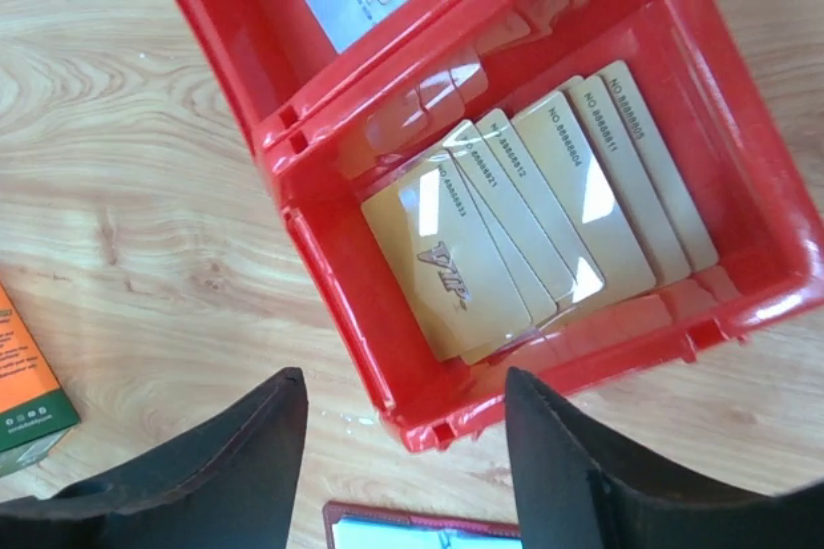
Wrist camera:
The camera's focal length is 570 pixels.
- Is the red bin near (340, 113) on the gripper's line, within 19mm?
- No.
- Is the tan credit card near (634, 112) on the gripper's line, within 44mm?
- No.
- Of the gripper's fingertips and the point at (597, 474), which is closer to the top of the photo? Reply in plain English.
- The gripper's fingertips are nearer the top of the photo than the point at (597, 474).
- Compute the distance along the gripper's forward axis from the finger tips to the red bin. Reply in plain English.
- About 88mm, forward only.
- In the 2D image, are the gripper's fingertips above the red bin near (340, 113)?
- No.
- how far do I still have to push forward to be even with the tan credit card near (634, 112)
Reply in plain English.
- About 114mm.
